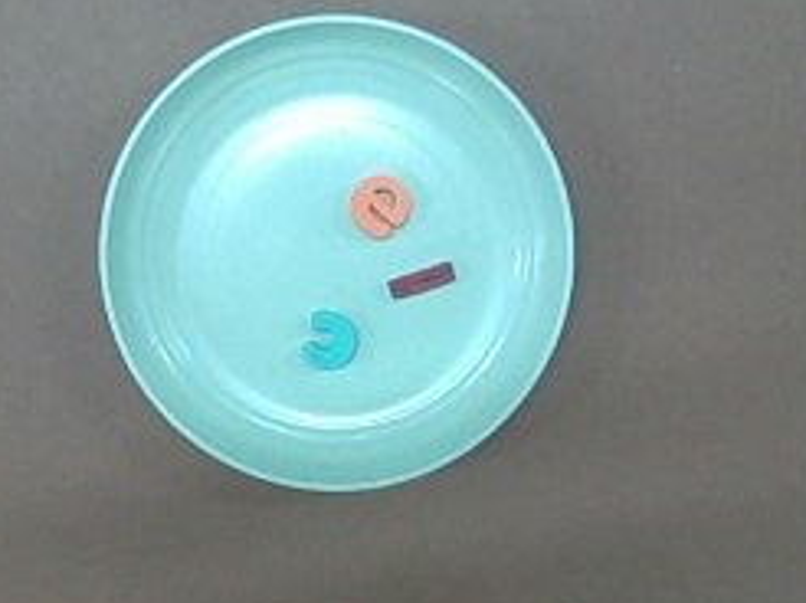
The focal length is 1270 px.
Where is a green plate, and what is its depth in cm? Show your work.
Location: (211, 391)
Edge pixels: (169, 86), (505, 422)
Size in pixels = √((505 − 169)² + (422 − 86)²) = 475 px
Physical size ≈ 19.9 cm
Depth = focal length × physical size ÷ size in pixels = 1270 × 19.9 ÷ 475 = 53.2 cm
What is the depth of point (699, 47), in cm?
53.9
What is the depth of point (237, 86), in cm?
53.1
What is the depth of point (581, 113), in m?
0.544
